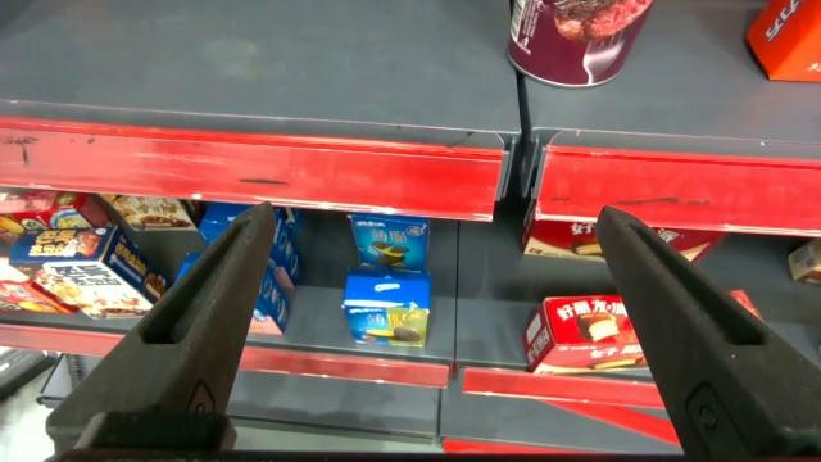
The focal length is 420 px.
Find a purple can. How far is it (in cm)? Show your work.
Position in the image: (572, 37)
Edges: (509, 43), (633, 43)
Apparent size = 633 - 509 = 124 px
Physical size ≈ 6.2 cm
Depth = focal length * physical size / apparent size = 420 * 6.2 / 124 = 21.0 cm
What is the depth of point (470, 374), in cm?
56.1
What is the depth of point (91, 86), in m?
0.238
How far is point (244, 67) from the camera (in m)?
0.244
